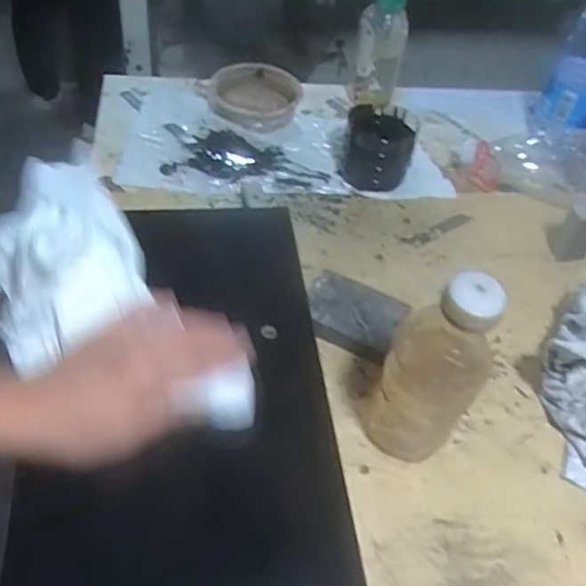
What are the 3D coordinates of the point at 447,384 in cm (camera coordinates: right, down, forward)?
(11.3, 6.6, 45.8)

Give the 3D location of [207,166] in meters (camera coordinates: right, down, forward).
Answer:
(-0.113, -0.166, 0.821)

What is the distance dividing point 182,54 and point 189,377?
1.34 metres

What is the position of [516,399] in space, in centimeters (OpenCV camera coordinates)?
(21.8, 10.4, 61.6)

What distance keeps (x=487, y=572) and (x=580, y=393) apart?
0.619ft

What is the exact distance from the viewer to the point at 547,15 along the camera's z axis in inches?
68.97

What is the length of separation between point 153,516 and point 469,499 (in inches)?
10.66

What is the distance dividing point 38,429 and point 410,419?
26.7 centimetres

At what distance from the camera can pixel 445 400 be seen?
1.531 feet

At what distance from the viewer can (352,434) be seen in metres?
0.57

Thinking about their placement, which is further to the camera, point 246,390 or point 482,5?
point 482,5

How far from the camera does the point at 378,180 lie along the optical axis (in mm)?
807

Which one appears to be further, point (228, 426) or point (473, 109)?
point (473, 109)

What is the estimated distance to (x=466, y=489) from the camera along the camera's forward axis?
546mm

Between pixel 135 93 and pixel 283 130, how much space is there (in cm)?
22.6

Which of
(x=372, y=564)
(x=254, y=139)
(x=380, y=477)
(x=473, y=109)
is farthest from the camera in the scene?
(x=473, y=109)

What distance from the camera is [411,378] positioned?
0.47m

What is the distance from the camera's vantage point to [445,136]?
36.56 inches

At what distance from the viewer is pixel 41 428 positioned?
387mm

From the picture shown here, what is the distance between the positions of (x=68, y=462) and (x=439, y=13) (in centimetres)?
159.2

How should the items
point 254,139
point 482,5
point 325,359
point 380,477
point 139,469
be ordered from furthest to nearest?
point 482,5
point 254,139
point 325,359
point 380,477
point 139,469

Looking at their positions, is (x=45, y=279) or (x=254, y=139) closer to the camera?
(x=45, y=279)

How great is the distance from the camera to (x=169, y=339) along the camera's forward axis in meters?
0.45
